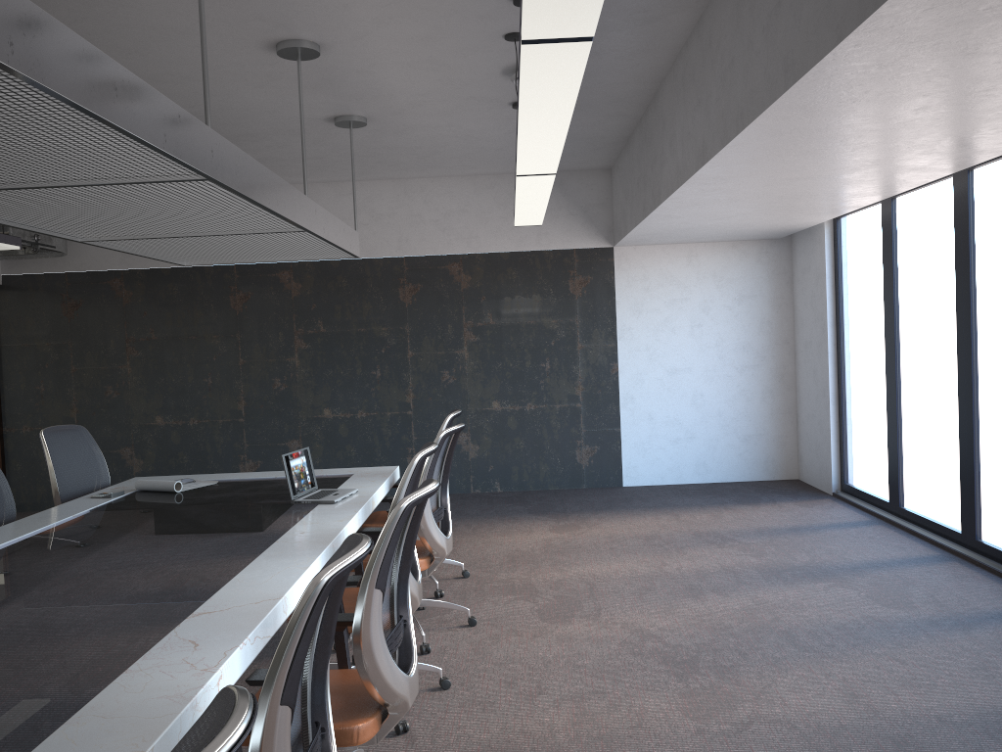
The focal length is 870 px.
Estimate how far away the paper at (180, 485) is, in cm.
568.6
